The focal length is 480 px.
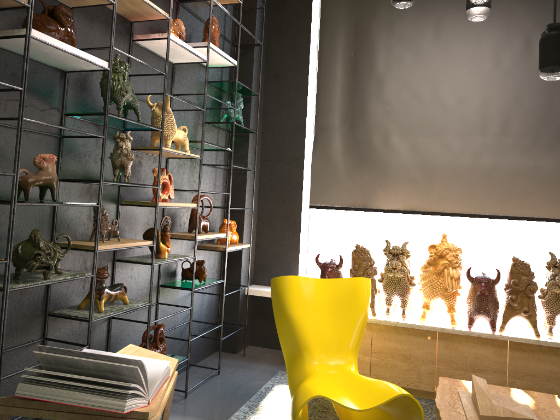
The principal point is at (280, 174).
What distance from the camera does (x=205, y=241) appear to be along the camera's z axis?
3989mm

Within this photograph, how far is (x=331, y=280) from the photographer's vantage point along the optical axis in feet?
10.1

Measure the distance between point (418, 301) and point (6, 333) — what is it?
10.3 ft

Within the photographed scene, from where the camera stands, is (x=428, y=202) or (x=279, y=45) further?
(x=279, y=45)

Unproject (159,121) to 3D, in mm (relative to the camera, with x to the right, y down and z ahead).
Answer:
(-740, -332, 2982)

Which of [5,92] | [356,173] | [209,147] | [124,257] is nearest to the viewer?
[5,92]

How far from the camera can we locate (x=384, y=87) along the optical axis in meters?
4.25

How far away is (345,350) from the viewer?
2.90m

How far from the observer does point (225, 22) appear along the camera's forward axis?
166 inches

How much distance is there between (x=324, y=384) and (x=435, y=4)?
128 inches

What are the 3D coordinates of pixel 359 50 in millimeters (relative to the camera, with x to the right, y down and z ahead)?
(711, -1119, 4353)

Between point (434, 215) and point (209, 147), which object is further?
point (434, 215)

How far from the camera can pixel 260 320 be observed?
176 inches

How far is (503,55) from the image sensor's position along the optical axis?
397 centimetres

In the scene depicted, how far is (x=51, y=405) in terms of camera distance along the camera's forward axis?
5.45 ft

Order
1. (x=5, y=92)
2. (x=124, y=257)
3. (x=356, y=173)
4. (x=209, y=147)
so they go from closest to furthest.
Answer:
(x=5, y=92), (x=124, y=257), (x=209, y=147), (x=356, y=173)

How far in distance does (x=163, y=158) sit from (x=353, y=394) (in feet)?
6.31

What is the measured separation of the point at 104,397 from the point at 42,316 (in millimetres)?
963

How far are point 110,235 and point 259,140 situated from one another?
6.98 feet

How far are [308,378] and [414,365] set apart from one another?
3.77ft

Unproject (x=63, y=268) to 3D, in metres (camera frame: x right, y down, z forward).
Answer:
(-1.12, 0.49, 2.51)

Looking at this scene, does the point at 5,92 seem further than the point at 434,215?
No

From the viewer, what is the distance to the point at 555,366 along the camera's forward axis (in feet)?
10.4
